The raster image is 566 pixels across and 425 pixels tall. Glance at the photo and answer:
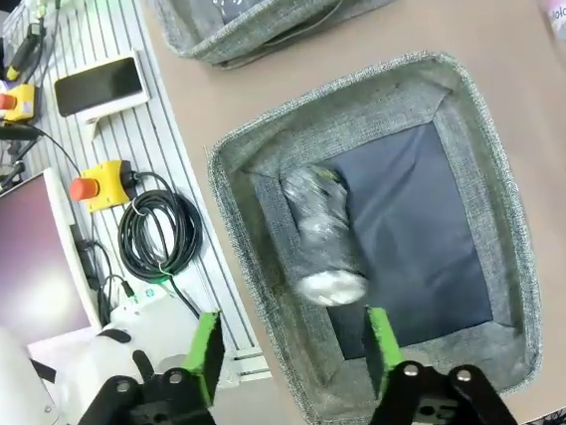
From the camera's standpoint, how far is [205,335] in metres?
0.13

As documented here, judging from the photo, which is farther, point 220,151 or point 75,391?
point 75,391

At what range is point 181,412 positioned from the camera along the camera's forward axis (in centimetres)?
8.4

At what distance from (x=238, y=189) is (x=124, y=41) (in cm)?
46.5

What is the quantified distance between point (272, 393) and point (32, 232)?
552 millimetres

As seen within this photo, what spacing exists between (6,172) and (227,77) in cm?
63.7

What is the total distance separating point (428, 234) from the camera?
1.036 feet

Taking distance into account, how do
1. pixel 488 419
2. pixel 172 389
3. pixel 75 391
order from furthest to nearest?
pixel 75 391 > pixel 172 389 > pixel 488 419

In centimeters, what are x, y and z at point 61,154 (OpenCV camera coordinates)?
(-46.0, -12.3, 63.9)

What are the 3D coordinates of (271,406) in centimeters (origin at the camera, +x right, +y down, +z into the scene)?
(-2.3, 35.5, 59.1)

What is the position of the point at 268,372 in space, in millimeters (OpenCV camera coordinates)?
(-25, 266, 555)

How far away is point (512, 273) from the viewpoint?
0.885ft

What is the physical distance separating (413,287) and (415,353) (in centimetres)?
6.8

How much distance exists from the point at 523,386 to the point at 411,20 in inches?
13.93

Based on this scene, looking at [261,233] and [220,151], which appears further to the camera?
[261,233]

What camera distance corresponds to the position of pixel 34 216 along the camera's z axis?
58.4cm

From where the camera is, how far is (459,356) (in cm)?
28.9

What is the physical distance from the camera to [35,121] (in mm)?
653

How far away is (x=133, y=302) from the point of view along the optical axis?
1.763 feet

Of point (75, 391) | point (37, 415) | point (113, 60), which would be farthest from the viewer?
point (113, 60)

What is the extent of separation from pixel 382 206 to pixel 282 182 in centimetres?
10.1

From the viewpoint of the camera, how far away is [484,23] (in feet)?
0.92

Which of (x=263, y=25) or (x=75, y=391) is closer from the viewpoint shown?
(x=263, y=25)
